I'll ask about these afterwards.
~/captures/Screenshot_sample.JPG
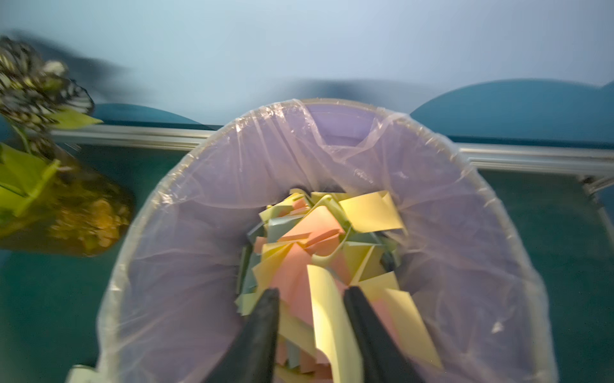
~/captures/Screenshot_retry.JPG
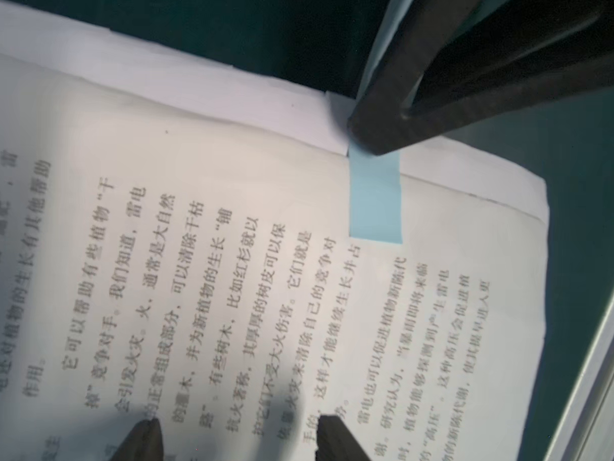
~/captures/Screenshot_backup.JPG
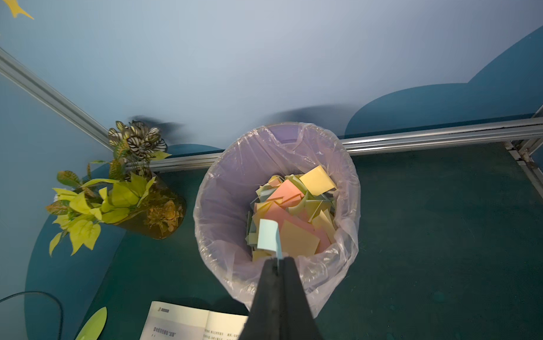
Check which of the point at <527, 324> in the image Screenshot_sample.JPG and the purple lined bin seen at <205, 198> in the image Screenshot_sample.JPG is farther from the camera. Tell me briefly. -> the purple lined bin seen at <205, 198> in the image Screenshot_sample.JPG
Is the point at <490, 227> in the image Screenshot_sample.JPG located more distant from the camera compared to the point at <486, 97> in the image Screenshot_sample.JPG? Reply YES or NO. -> NO
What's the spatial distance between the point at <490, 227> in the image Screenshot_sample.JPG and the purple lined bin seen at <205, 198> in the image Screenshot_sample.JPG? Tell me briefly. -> The distance is about 212 mm.
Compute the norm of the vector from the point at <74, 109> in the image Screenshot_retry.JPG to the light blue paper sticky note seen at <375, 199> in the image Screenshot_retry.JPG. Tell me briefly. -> roughly 94 mm
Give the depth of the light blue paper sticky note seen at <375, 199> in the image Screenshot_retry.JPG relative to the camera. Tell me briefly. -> 116 mm, roughly.
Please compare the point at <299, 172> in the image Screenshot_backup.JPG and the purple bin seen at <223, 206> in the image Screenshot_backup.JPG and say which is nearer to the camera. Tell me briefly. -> Closer: the purple bin seen at <223, 206> in the image Screenshot_backup.JPG
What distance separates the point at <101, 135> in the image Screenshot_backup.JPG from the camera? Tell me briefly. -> Roughly 651 mm from the viewpoint.
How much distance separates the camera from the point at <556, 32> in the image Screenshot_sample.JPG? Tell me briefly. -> I'd estimate 242 mm.
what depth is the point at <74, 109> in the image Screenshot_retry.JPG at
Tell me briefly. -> Around 82 mm.
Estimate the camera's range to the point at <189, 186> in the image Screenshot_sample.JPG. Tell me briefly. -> The camera is 171 mm from the point at <189, 186> in the image Screenshot_sample.JPG.
